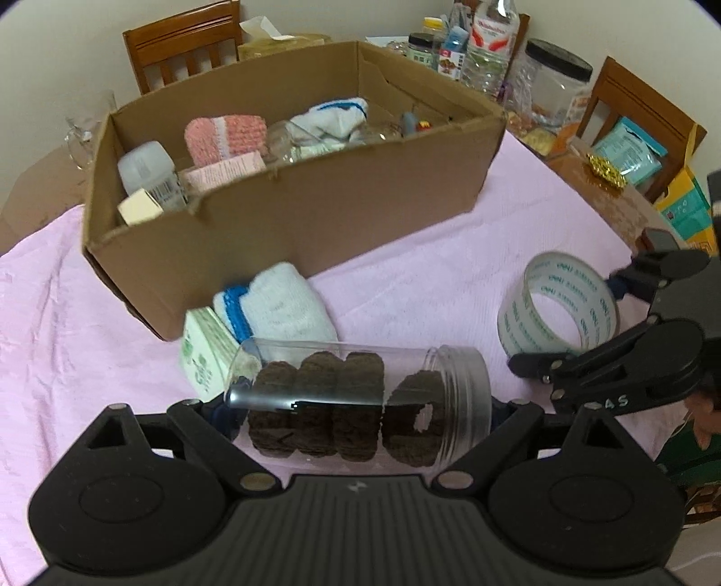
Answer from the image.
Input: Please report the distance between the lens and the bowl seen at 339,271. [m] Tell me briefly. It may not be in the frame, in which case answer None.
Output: None
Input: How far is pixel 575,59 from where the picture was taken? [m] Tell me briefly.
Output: 0.264 m.
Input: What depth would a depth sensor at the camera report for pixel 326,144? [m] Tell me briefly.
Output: Looks like 0.309 m.
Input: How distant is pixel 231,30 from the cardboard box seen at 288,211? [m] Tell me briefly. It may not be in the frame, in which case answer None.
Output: That's roughly 1.049 m.
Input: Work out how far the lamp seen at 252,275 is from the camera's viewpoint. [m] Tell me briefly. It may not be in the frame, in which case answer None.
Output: None
